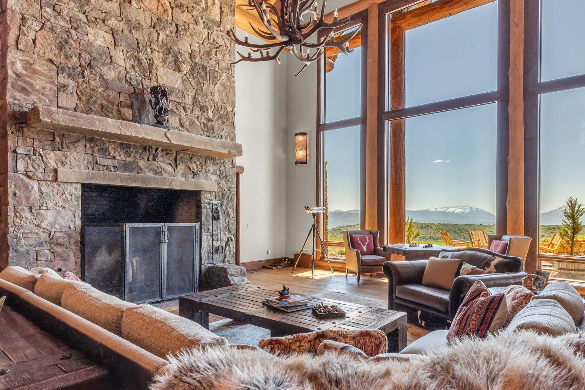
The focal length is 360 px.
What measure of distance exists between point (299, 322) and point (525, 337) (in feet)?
5.57

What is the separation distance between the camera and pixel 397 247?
549 centimetres

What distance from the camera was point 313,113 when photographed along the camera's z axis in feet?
26.5

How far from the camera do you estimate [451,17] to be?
686 cm

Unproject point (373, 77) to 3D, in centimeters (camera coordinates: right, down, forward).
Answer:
(155, -224, 719)

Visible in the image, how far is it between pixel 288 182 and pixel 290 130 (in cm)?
121

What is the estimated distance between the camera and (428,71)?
7.04 meters

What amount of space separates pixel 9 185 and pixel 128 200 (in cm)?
148

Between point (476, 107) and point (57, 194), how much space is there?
6.36m

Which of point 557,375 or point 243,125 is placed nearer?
point 557,375

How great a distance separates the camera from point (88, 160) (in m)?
3.95

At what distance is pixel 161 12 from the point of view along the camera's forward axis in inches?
187

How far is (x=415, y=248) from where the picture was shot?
5.22m

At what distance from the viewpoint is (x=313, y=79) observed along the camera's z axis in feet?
26.5

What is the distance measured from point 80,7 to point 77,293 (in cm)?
362

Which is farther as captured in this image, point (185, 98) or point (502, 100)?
point (502, 100)

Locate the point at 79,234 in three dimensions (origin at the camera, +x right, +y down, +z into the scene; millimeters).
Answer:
(-2272, 428, 3835)

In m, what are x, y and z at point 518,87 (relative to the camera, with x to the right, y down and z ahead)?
(3.44, -1.62, 5.73)

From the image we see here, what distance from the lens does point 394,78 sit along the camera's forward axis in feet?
23.8

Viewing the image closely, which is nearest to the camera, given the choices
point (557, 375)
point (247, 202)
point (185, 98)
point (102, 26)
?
point (557, 375)

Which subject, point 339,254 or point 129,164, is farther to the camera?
point 339,254

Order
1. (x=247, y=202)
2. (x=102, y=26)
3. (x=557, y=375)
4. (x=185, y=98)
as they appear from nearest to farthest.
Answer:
(x=557, y=375), (x=102, y=26), (x=185, y=98), (x=247, y=202)

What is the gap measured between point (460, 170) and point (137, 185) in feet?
17.8
